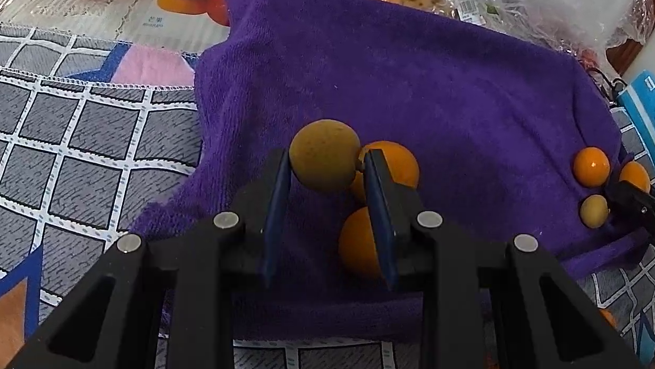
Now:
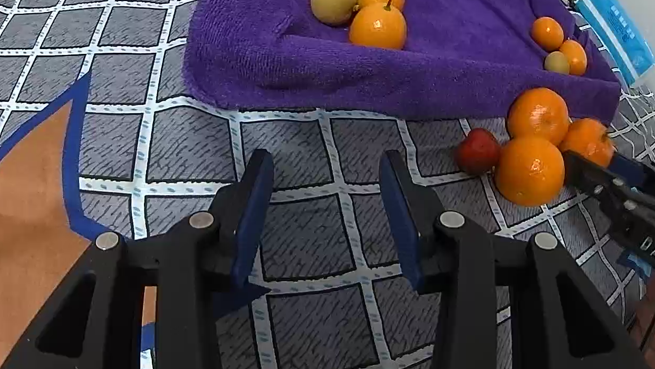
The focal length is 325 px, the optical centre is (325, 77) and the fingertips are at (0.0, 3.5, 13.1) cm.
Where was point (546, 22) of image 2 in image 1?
[591, 155]
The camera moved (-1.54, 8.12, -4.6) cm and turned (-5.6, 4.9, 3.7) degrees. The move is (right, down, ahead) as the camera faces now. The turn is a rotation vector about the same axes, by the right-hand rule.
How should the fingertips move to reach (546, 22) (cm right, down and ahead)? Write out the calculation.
Match in image 1: (591, 155)
Lens distortion: too large to triangulate
Estimated depth ≈ 25.6 cm
Right of the camera ≈ 21.1 cm
Down from the camera ≈ -5.2 cm
Offset = (right, down, depth) − fingertips = (21.1, -5.2, 25.6) − (0.0, 3.5, 13.1) = (21.1, -8.7, 12.5) cm
Between the fingers? no
